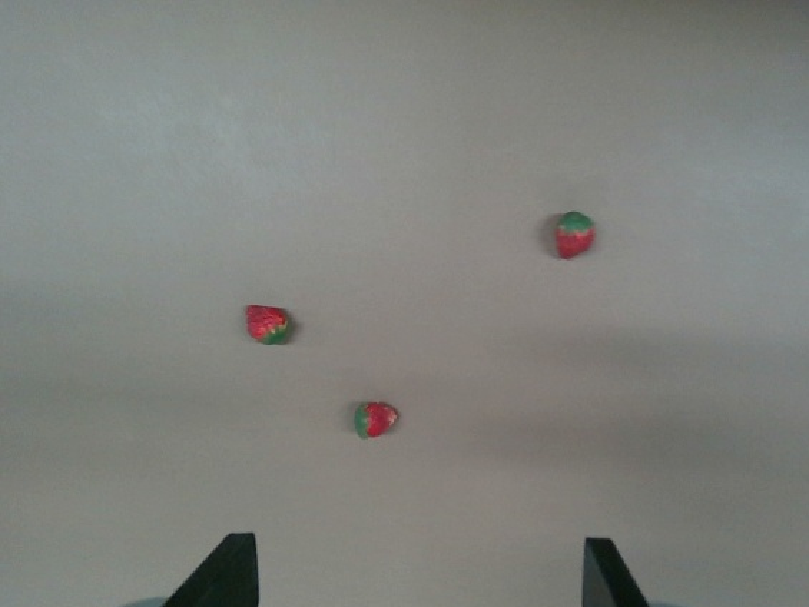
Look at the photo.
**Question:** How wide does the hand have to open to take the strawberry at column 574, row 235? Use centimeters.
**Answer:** 3.0

